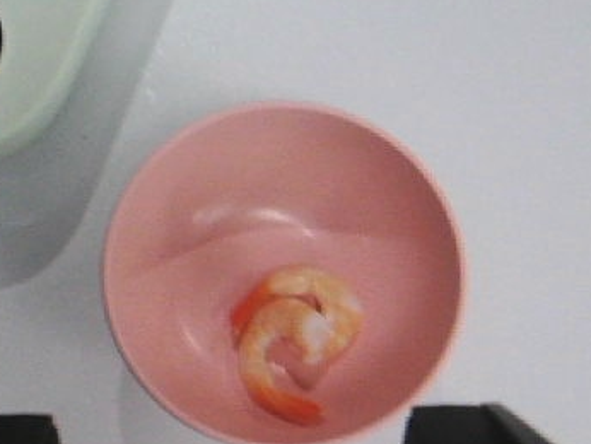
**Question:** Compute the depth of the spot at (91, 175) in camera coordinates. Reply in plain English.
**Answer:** It's about 370mm away.

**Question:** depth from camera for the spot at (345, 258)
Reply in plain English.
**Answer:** It's roughly 364mm from the lens.

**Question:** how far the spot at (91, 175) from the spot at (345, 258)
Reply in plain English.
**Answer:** They're about 119mm apart.

